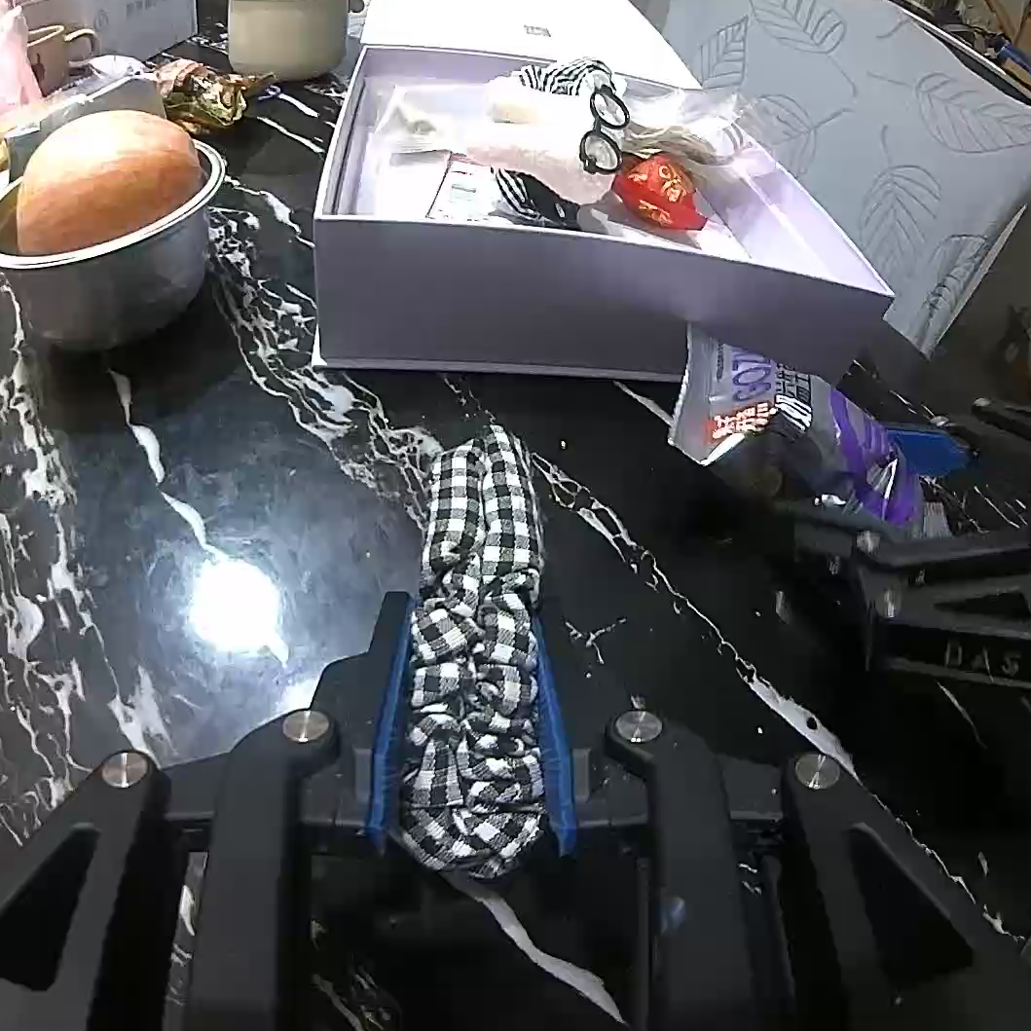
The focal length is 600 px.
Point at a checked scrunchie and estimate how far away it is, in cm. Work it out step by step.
Location: (478, 627)
Edge pixels: (412, 654), (538, 654)
Size in the image = 538 - 412 = 126 px
True size ≈ 2.3 cm
Depth = focal length * true size / size in the image = 600 * 2.3 / 126 = 11.0 cm
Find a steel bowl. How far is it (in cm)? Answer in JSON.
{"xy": [106, 276], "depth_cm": 15.8}
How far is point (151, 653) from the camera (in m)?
0.13
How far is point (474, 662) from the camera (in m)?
0.10
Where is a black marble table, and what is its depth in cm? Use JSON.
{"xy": [77, 530], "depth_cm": 15.1}
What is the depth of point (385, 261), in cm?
17.0
